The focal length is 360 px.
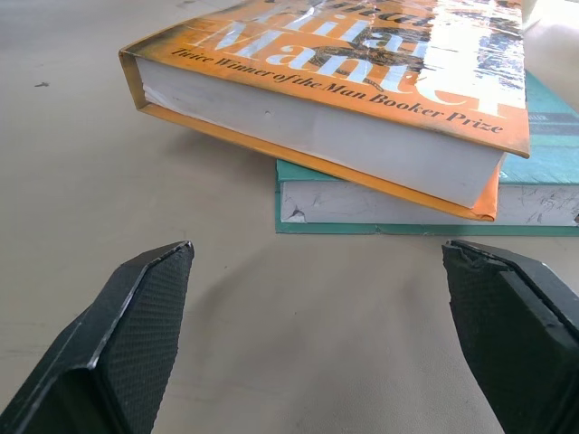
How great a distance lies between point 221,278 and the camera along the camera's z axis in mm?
139

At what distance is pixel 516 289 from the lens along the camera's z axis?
0.07 m

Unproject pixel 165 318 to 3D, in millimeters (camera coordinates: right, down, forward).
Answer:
(-26, 23, 79)

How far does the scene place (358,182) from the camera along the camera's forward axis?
138mm

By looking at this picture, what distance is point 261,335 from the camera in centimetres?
12.2

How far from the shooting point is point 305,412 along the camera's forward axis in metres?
0.10

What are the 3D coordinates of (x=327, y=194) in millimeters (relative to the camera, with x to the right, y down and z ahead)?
(18, -9, 149)

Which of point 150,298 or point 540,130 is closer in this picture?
point 150,298

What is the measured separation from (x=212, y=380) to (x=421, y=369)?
2.62 inches

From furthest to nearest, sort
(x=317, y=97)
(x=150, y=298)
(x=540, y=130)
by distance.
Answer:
(x=540, y=130) → (x=317, y=97) → (x=150, y=298)

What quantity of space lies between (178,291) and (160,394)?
0.080 ft

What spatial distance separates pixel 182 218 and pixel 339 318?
0.273 ft

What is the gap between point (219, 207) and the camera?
16.9 centimetres

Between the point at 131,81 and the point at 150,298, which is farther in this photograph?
the point at 131,81

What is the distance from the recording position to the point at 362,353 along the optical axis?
11.8 centimetres

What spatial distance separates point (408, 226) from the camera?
158mm

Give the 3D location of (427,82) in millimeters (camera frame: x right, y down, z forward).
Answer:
(56, -53, 139)

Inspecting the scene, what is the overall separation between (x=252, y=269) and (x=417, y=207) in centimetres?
7.4

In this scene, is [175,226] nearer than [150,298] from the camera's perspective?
No

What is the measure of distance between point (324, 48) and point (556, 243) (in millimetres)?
139

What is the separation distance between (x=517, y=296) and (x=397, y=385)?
0.06 metres

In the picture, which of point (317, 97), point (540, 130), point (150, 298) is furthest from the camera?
point (540, 130)

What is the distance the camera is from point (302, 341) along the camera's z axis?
4.76 inches
